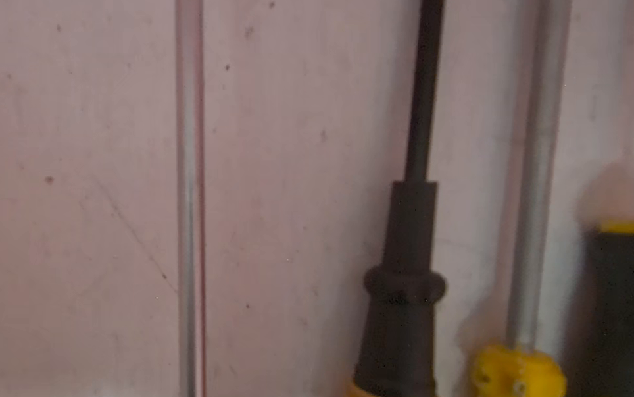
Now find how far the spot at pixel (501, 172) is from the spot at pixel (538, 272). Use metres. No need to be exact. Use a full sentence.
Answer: The segment joining the spot at pixel (538, 272) and the spot at pixel (501, 172) has a length of 0.02 metres.
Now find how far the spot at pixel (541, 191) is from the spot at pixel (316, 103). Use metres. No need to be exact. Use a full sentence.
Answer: The segment joining the spot at pixel (316, 103) and the spot at pixel (541, 191) has a length of 0.05 metres.
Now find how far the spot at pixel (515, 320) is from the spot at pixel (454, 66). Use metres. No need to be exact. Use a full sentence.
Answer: The segment joining the spot at pixel (454, 66) and the spot at pixel (515, 320) has a length of 0.05 metres.
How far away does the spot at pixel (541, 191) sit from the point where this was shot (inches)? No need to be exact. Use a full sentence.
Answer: In camera coordinates, the spot at pixel (541, 191) has a depth of 4 inches.
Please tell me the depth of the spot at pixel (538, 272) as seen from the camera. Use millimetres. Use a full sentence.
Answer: The distance from the camera to the spot at pixel (538, 272) is 112 millimetres.
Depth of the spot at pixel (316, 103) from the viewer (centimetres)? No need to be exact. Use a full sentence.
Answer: The estimated depth of the spot at pixel (316, 103) from the camera is 10 centimetres.
